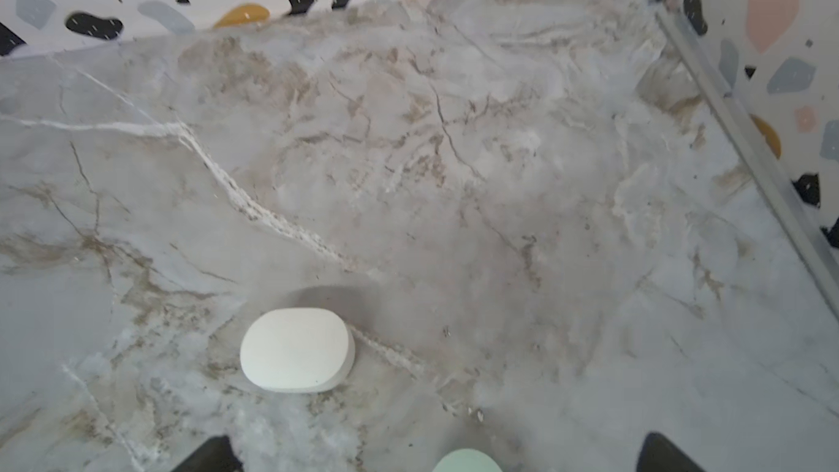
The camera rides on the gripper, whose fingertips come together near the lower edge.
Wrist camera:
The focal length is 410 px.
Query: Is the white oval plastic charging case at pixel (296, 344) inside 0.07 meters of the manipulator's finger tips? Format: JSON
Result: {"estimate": false}
